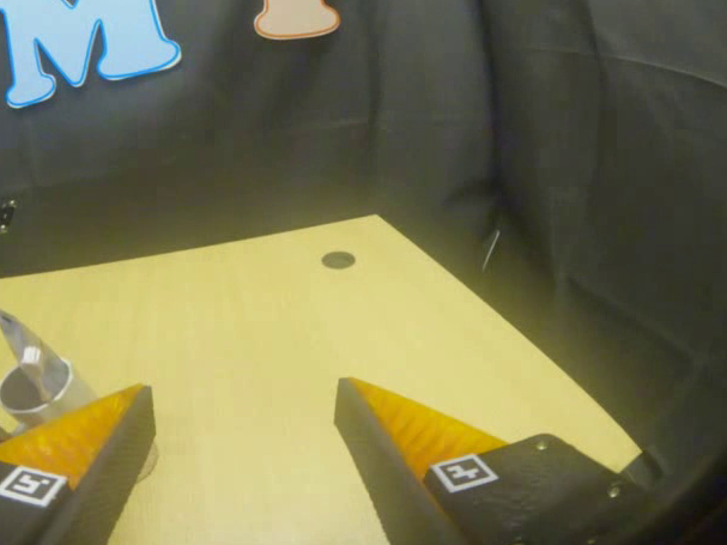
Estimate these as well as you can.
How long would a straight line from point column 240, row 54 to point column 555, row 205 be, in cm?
63.2 centimetres
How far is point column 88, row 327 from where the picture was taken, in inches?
17.2 inches
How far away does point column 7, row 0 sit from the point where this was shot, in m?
0.293 metres
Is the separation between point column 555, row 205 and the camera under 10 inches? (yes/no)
no
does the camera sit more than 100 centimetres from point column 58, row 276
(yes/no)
no
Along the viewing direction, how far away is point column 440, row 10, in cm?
56.9 centimetres
